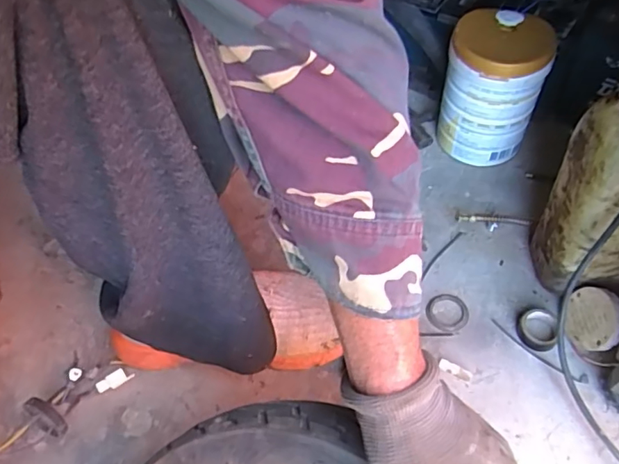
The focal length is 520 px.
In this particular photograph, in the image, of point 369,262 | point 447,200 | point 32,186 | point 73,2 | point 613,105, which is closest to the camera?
point 73,2

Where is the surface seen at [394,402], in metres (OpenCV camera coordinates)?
(0.046, 0.092, 0.274)

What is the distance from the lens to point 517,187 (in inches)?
27.87

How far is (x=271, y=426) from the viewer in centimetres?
34.4

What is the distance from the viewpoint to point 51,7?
22.5cm

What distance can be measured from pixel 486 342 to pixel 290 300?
0.228 metres

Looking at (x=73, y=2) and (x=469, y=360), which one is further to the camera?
(x=469, y=360)

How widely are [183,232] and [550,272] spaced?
428mm

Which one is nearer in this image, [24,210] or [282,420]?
[282,420]

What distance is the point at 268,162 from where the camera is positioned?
288 mm

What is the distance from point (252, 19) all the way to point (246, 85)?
4.7cm

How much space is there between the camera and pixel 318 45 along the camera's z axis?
0.244 m

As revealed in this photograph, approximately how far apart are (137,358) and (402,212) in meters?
0.414

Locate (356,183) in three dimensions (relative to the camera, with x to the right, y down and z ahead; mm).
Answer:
(24, -25, 265)

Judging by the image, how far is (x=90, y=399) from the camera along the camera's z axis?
0.581 metres

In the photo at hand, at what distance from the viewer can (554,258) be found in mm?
568

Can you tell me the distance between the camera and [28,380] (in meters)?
0.603

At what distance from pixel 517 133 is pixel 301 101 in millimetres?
529

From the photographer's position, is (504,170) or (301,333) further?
(504,170)

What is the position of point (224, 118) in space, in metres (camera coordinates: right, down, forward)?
(-0.050, -0.066, 0.309)

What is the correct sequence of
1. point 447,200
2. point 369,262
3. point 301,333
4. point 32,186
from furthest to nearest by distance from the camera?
point 447,200 → point 301,333 → point 32,186 → point 369,262

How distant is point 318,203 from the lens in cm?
27.7
